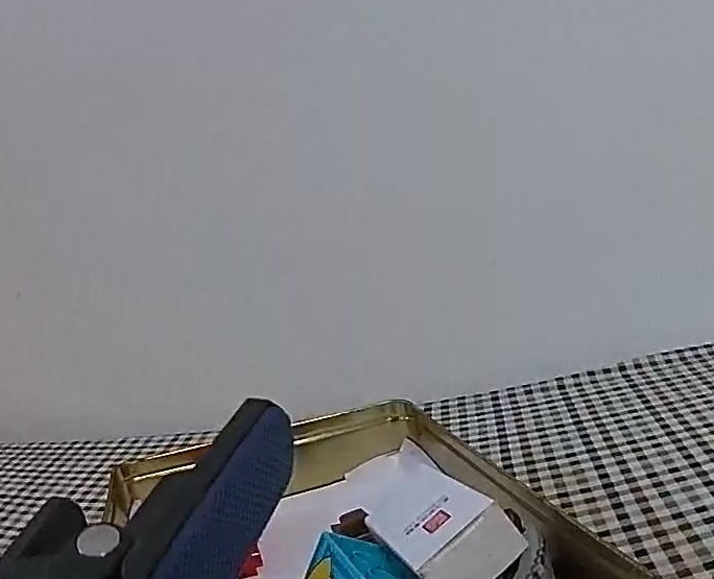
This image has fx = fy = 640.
how much further back is the spot at (690,90) compared to the spot at (131,498)
Roughly is fine.
Answer: Approximately 4 inches
At what distance from the camera does the spot at (9,77) appear? Roughly is fine.
Answer: Approximately 20 inches
Quick check: how far is the spot at (690,90) from the spot at (90,362)? Roughly is fine.
Answer: Approximately 23 inches
Camera-to-spot at (16,78) range? Roughly is fine.
Answer: Approximately 20 inches
Depth to the spot at (90,362), please. Roughly is fine.
Answer: Approximately 22 inches
